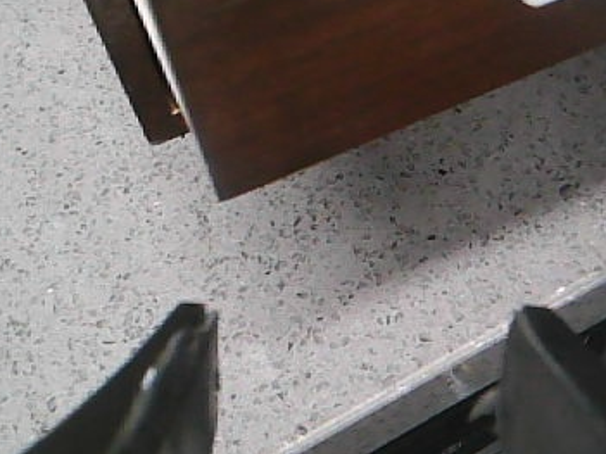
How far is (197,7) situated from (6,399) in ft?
0.624

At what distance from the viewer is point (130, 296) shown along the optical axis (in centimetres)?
28.5

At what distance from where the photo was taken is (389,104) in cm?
15.3

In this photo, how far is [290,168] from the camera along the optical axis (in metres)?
0.157

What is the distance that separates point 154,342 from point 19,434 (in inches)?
7.25

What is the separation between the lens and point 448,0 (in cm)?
13.7

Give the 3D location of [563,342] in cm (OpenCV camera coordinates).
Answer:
(3.1, 1.4, 10.1)

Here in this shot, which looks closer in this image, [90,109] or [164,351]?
[164,351]

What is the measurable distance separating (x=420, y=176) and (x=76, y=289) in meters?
0.120

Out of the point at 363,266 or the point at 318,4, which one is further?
the point at 363,266

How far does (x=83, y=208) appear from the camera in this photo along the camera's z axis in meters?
0.304

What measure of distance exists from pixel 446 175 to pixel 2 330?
0.502ft

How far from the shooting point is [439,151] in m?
0.299

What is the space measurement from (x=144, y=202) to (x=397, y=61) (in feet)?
0.574

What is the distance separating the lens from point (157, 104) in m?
0.295

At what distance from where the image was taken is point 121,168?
1.019 feet

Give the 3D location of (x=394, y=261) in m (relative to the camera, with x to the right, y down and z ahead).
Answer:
(0.030, 0.011, 0.280)

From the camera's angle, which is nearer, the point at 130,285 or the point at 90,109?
the point at 130,285

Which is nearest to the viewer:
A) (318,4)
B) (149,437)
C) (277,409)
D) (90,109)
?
(149,437)

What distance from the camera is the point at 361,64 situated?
0.463ft

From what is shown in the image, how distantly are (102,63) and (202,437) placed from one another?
0.833ft

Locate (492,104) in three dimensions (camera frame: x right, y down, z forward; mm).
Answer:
(70, -45, 306)

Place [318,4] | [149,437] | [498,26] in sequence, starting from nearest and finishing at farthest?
[149,437] → [318,4] → [498,26]
